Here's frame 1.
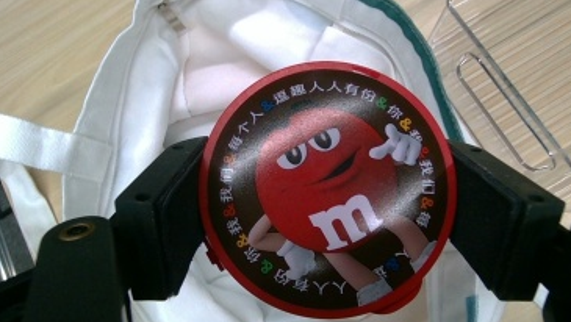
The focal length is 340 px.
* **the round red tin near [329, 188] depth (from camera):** 7.8 centimetres.
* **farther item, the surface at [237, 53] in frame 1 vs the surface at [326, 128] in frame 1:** The surface at [237, 53] in frame 1.
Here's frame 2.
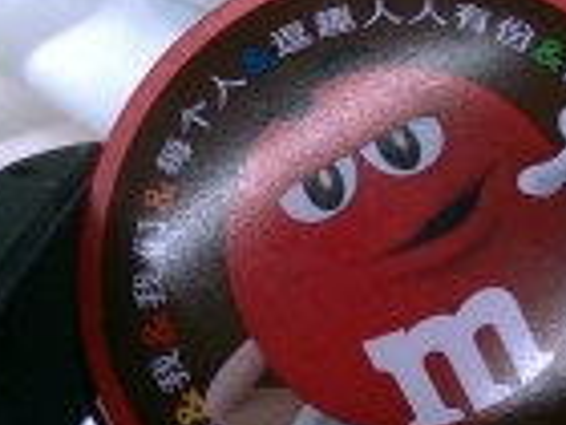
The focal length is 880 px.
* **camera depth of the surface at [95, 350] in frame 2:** 8.8 centimetres.
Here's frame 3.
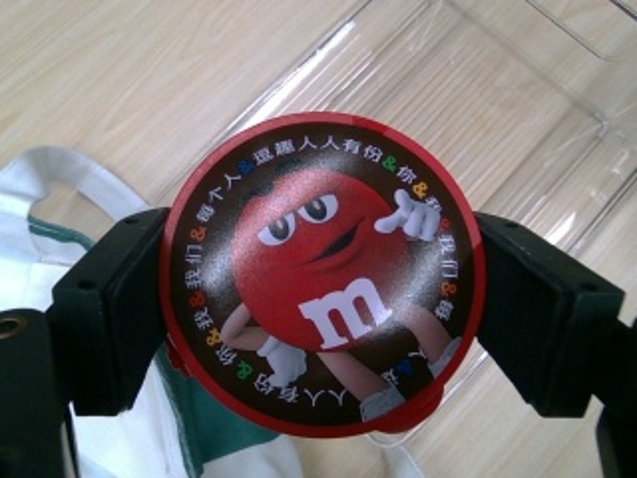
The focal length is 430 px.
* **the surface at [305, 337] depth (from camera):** 8.4 centimetres.
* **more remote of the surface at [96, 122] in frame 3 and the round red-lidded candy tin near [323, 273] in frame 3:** The surface at [96, 122] in frame 3.
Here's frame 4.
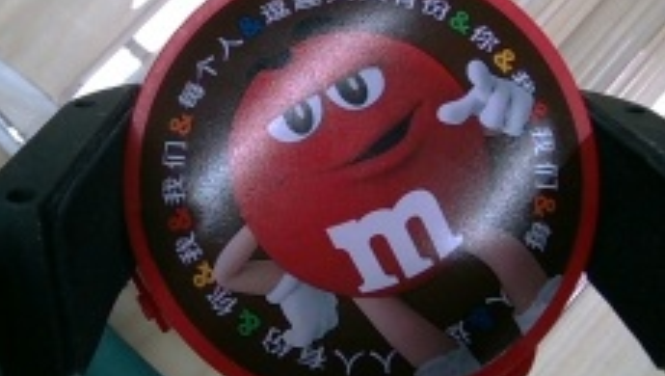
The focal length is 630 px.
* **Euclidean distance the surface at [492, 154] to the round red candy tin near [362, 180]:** 1.7 centimetres.
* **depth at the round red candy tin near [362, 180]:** 7.9 centimetres.
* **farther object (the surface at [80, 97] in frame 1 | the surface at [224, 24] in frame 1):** The surface at [80, 97] in frame 1.
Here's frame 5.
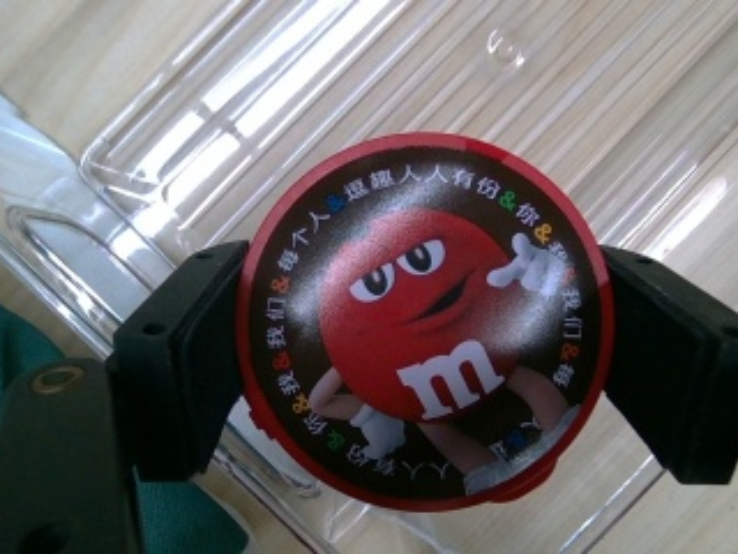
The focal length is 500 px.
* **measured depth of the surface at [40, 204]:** 16.6 centimetres.
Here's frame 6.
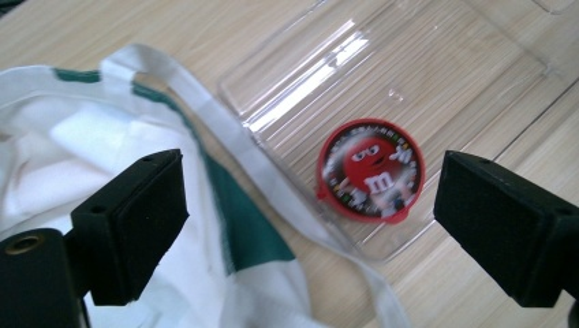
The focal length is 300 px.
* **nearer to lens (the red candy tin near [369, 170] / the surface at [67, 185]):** The red candy tin near [369, 170].
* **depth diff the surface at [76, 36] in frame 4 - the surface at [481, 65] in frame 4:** 15.1 centimetres.
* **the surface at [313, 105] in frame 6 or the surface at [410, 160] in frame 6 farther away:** The surface at [313, 105] in frame 6.
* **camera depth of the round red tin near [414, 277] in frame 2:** 8.5 centimetres.
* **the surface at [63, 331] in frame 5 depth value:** 16.3 centimetres.
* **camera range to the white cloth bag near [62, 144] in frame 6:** 23.5 centimetres.
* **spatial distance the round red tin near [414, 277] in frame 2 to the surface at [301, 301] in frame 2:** 1.1 centimetres.
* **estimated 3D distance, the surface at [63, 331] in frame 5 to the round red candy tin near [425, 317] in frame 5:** 14.0 centimetres.
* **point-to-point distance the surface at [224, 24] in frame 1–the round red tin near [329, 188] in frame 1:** 21.6 centimetres.
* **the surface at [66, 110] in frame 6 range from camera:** 23.4 centimetres.
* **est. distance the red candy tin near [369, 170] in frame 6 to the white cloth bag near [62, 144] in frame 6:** 23.8 centimetres.
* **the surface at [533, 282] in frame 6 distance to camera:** 6.7 centimetres.
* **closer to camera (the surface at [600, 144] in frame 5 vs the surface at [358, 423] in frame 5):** The surface at [358, 423] in frame 5.
